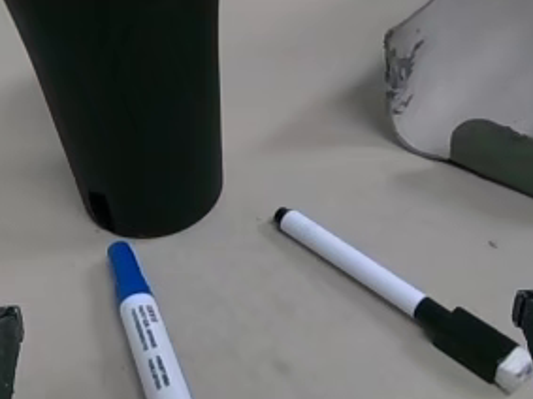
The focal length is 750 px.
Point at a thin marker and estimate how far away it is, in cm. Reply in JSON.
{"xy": [456, 332], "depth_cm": 21.3}
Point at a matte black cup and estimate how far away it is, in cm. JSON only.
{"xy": [147, 42], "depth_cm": 21.3}
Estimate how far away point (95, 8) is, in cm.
20.1
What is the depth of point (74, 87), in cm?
22.4
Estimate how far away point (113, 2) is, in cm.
20.0
